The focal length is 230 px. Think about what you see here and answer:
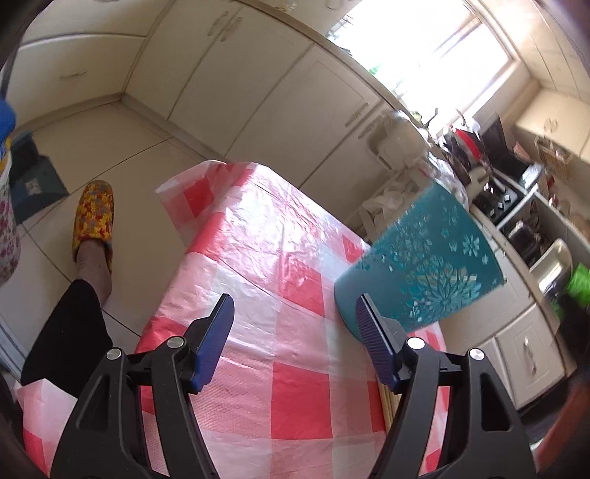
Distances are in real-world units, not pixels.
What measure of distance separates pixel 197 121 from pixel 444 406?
1251 mm

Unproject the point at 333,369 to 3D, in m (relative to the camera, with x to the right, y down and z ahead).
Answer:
(0.034, 0.110, 0.168)

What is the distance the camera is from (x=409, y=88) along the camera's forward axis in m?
1.15

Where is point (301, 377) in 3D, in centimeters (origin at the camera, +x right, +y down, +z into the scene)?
(0.5, 10.0, 14.3)

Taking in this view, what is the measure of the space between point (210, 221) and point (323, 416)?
0.18m

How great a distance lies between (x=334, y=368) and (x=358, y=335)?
56 millimetres

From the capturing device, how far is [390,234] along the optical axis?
0.21m

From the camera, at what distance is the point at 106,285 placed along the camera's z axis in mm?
356

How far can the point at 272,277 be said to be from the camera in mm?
192

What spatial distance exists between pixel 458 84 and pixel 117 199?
2116 millimetres

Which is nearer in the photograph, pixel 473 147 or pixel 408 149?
pixel 408 149

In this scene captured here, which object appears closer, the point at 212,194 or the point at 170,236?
the point at 212,194

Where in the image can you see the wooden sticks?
(387, 396)

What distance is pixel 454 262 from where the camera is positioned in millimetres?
151

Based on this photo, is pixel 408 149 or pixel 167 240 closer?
pixel 167 240

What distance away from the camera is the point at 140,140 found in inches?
30.56

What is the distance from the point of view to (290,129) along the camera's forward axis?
0.89 metres

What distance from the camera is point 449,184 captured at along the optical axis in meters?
0.69
